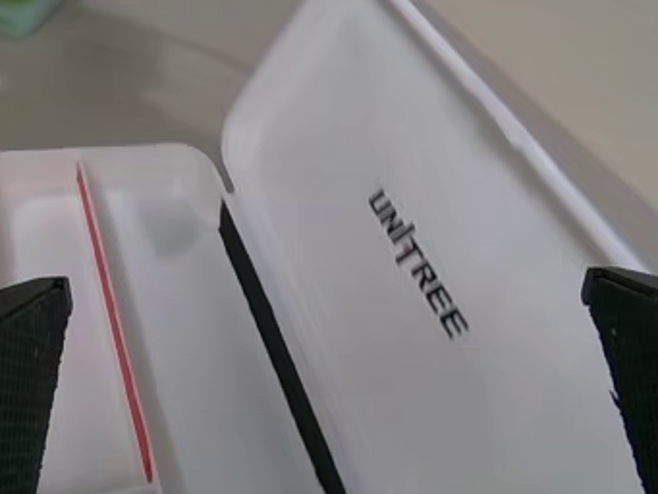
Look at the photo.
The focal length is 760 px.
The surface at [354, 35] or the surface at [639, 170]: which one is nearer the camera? surface at [354, 35]
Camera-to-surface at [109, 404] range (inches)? 8.9
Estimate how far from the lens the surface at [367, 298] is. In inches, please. 9.1
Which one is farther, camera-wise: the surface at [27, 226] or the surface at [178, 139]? surface at [178, 139]
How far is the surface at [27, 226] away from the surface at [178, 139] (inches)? 3.0
